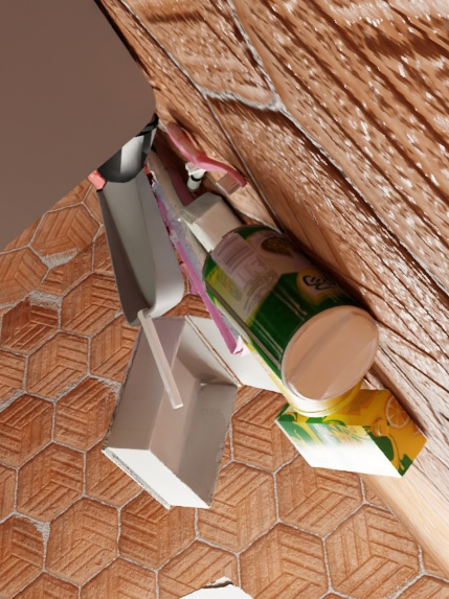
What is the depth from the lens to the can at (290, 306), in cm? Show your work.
Opposite edges: (227, 232), (355, 387)
Real size across the line of sight: about 12.9 cm
Size in the image = sqrt((355 - 227)^2 + (387 - 232)^2) = 201 px
Focal length: about 960 px
Depth = focal length * real size / size in the image = 960 * 12.9 / 201 = 61.6 cm
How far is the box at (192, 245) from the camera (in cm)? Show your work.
Opposite edges: (149, 153), (236, 355)
Real size across the line of sight: about 21.4 cm
Size in the image = sqrt((236 - 149)^2 + (355 - 153)^2) = 220 px
Depth = focal length * real size / size in the image = 960 * 21.4 / 220 = 93.4 cm
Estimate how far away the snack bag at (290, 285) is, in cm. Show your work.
Opposite edges: (184, 206), (358, 381)
Real size across the line of sight: about 21.7 cm
Size in the image = sqrt((358 - 184)^2 + (381 - 206)^2) = 247 px
Depth = focal length * real size / size in the image = 960 * 21.7 / 247 = 84.3 cm
